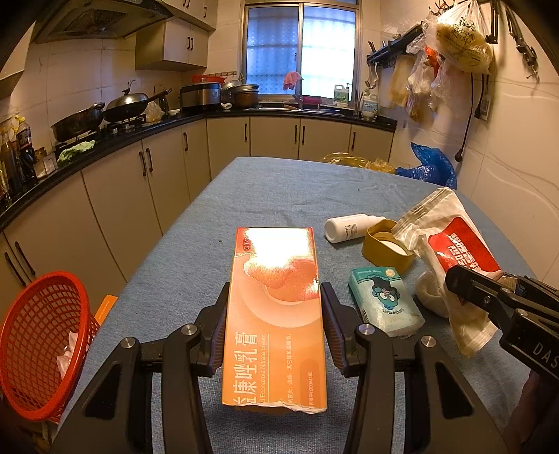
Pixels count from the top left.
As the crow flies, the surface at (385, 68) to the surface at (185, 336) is 2.01 metres.
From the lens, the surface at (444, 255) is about 0.12 metres away.
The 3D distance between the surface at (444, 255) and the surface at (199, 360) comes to 0.16 metres.
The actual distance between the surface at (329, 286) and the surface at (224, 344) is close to 0.06 metres.
